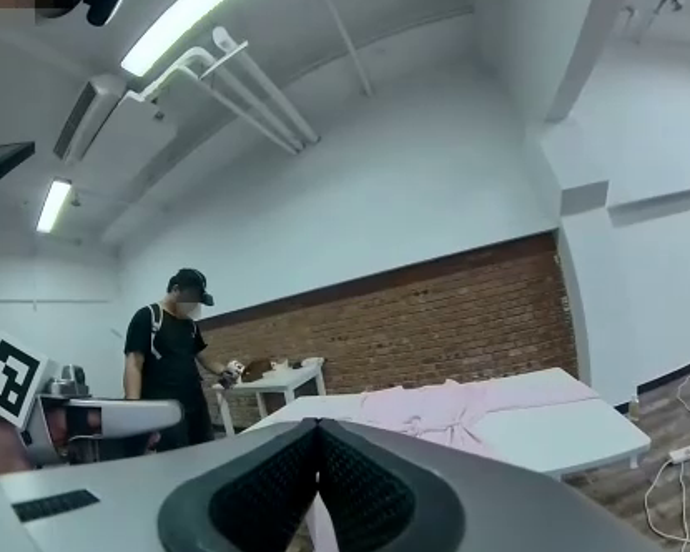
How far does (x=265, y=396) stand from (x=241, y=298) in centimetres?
104.9

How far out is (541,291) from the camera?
1.65m

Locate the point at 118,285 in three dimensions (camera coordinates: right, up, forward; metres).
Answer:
(-3.828, -0.074, 3.300)

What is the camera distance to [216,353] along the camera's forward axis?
2587 mm

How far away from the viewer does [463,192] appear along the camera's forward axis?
1785 mm

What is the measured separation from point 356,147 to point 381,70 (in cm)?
75.6

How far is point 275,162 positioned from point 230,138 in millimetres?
543

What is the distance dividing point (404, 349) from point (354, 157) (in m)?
1.66

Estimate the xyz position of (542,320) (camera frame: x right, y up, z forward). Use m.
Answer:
(1.484, -0.295, 1.621)

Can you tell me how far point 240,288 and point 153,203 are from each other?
193.6 cm

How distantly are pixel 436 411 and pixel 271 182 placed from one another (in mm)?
2348

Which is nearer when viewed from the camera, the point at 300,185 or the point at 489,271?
the point at 489,271

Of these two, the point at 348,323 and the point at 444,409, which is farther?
the point at 348,323

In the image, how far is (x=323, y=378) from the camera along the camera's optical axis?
7.015ft

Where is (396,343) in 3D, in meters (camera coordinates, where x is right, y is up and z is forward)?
(0.422, -0.539, 1.970)

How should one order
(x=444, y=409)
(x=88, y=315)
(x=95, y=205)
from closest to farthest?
1. (x=444, y=409)
2. (x=95, y=205)
3. (x=88, y=315)

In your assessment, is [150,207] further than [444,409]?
Yes

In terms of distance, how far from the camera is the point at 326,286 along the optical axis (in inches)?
87.07

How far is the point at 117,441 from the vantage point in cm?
14.4

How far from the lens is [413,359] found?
191.1 cm

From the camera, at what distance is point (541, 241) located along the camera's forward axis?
5.499 feet

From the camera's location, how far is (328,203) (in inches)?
83.86

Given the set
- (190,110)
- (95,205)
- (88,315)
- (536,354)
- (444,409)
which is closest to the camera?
(444,409)
